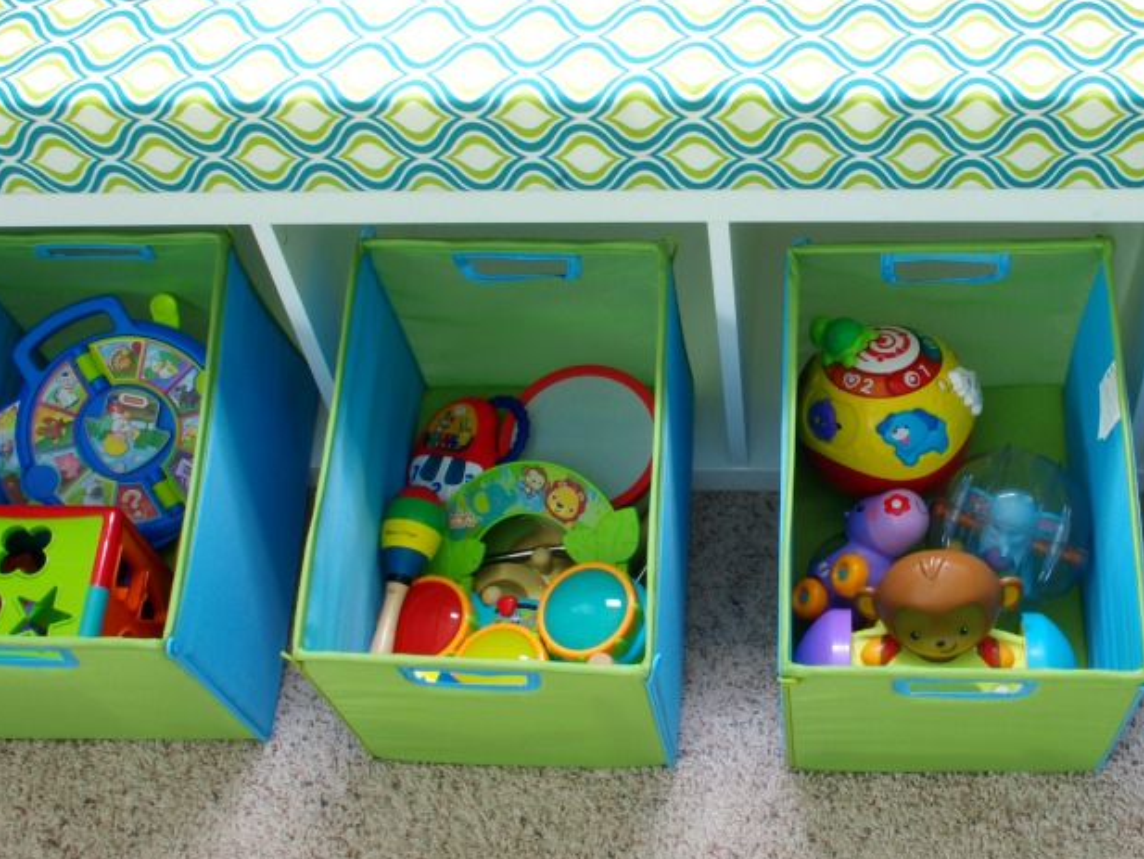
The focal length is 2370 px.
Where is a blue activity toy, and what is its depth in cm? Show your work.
Location: (104, 414)
Edge pixels: (95, 505), (117, 299)
Span in the image = sqrt((117 - 95)**2 + (505 - 299)**2) = 207 px
True span ~ 19.4 cm
Depth = focal length * true span / span in the image = 2370 * 19.4 / 207 = 222.1 cm
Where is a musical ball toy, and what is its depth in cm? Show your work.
Location: (883, 407)
Edge pixels: (803, 366), (965, 446)
Span in the image = sqrt((965 - 803)**2 + (446 - 366)**2) = 181 px
True span ~ 16.4 cm
Depth = focal length * true span / span in the image = 2370 * 16.4 / 181 = 214.7 cm
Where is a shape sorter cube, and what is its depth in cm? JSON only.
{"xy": [47, 576], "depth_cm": 209.1}
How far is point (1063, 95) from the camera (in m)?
1.909
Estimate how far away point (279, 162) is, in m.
1.963
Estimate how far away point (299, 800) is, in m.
2.143
